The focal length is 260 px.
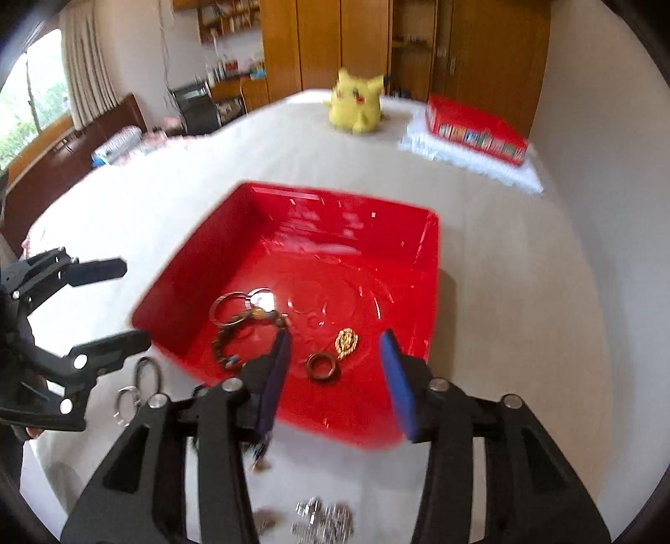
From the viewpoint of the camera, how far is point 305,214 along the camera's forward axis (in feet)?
1.047

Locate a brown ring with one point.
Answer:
(321,367)

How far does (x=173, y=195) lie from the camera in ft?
1.371

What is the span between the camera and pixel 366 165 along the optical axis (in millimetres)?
454

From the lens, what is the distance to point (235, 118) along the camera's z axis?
2022 millimetres

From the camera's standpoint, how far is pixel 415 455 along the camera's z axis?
6.68 inches

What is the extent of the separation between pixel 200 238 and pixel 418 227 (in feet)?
0.808

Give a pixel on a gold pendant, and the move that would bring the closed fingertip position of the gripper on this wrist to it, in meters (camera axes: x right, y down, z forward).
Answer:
(346,341), offset (0.009, 0.027, 0.107)

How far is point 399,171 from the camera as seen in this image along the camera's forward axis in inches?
17.40

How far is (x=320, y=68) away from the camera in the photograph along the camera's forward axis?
62.50 inches

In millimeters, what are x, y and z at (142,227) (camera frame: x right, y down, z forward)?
(-350, -84, 362)

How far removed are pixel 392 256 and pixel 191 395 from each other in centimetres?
27.3

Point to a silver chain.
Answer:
(323, 521)

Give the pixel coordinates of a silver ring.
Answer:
(228, 308)

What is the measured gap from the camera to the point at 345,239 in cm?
32.1

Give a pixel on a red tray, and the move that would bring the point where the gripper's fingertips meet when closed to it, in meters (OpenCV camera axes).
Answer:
(335, 201), offset (-0.002, -0.122, 0.163)

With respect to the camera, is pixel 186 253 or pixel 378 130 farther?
pixel 378 130

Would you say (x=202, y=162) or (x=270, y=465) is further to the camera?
(x=202, y=162)

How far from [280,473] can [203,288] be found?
211 mm

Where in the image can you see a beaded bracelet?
(235,341)

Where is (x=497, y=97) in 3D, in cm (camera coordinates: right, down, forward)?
(148.4, -163.9, 159.8)

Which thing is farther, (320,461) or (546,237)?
(546,237)

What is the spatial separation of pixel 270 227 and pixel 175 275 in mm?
152
